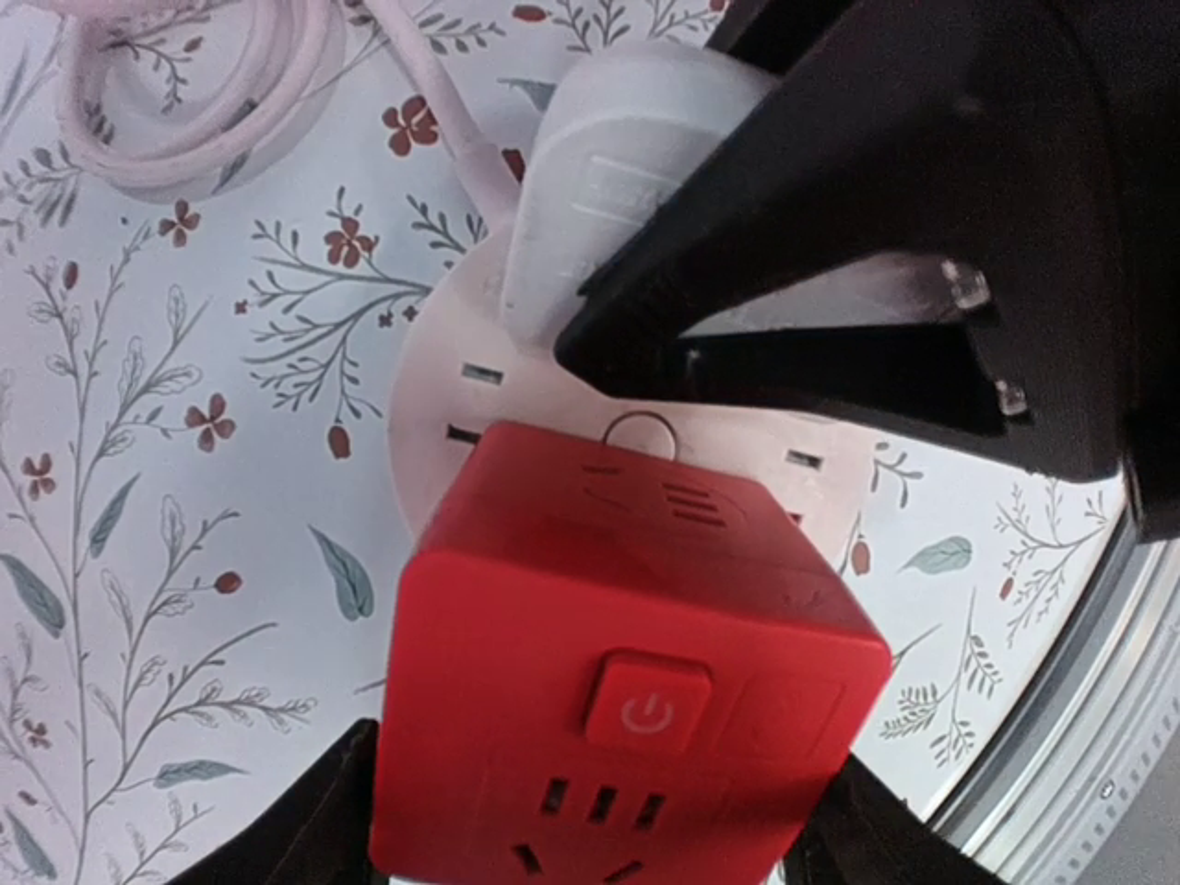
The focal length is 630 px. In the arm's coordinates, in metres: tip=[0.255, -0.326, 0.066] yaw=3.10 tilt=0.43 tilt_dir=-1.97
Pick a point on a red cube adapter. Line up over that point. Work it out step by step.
Red cube adapter: pixel (637, 673)
Going straight down, the gripper lands at: (586, 759)
Offset right in the image ≈ 0.001 m
Offset up in the image ≈ 0.029 m
Image right, in the arm's axes = (cos(yaw), sin(yaw)) = (cos(3.10), sin(3.10)) = (-0.999, 0.042)
Image up, in the arm's axes = (-sin(yaw), cos(yaw)) = (-0.042, -0.999)
Move = offset right × image right + offset up × image up = 0.001 × (-0.999, 0.042) + 0.029 × (-0.042, -0.999) = (-0.002, -0.029) m
New position = tip + move = (0.255, -0.326) + (-0.002, -0.029) = (0.253, -0.355) m
Length of the move = √((-0.002)² + (-0.029)²) = 0.029 m
Lined up before the move (within 0.02 m)? 0.029 ≥ 0.02, so no
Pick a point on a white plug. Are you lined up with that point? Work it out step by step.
White plug: pixel (640, 111)
Going straight down, the gripper lands at: (586, 759)
Offset right in the image ≈ 0.000 m
Offset up in the image ≈ 0.086 m
Image right, in the arm's axes = (cos(yaw), sin(yaw)) = (cos(3.10), sin(3.10)) = (-0.999, 0.042)
Image up, in the arm's axes = (-sin(yaw), cos(yaw)) = (-0.042, -0.999)
Move = offset right × image right + offset up × image up = 0.000 × (-0.999, 0.042) + 0.086 × (-0.042, -0.999) = (-0.004, -0.086) m
New position = tip + move = (0.255, -0.326) + (-0.004, -0.086) = (0.251, -0.412) m
Length of the move = √((-0.004)² + (-0.086)²) = 0.086 m
Lined up (within 0.02 m)? 0.086 ≥ 0.02, so no
